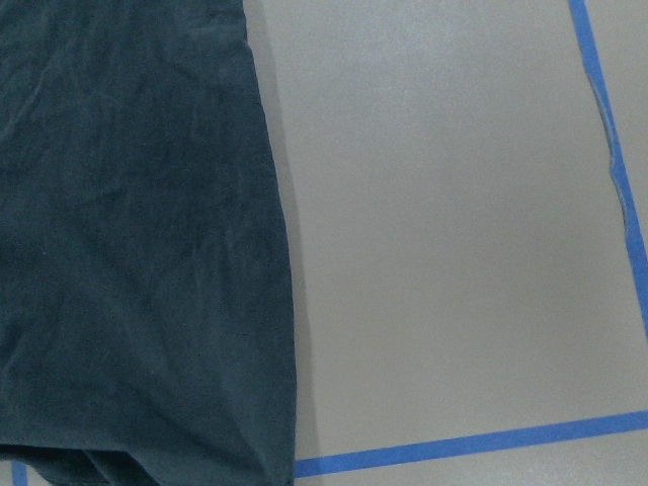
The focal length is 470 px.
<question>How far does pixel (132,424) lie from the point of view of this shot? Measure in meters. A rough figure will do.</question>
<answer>0.28 m</answer>
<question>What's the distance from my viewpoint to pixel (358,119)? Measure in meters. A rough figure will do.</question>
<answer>0.29 m</answer>
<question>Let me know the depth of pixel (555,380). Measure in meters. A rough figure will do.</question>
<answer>0.27 m</answer>
